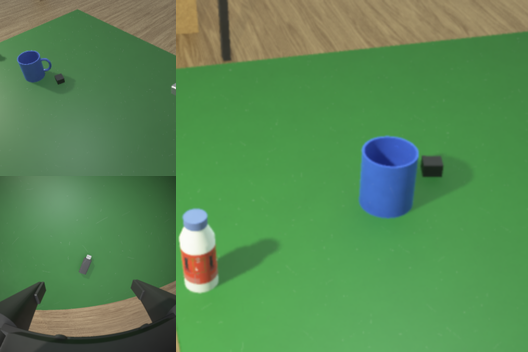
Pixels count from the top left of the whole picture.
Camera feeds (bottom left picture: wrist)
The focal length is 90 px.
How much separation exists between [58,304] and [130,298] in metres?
1.514

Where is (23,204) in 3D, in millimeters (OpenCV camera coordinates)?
(-118, -114, 121)

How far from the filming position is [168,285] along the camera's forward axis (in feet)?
4.727

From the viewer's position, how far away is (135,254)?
0.577 feet

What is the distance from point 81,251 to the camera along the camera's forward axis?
164 mm

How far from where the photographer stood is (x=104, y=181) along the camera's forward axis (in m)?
0.122

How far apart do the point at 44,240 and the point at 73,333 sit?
2181 mm

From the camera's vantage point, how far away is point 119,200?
0.449ft

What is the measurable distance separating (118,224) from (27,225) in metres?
0.166

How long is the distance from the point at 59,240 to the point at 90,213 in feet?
0.228

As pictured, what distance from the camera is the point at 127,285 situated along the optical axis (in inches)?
7.85

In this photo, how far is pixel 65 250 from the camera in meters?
0.161

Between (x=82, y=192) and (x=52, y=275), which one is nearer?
(x=82, y=192)

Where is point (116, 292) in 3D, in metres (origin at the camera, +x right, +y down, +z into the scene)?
(0.065, 0.063, 0.203)

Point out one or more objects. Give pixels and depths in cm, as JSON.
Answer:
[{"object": "plug", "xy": [85, 264], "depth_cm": 16.5}]

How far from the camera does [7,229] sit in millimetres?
132

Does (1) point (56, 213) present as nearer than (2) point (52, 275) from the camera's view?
Yes
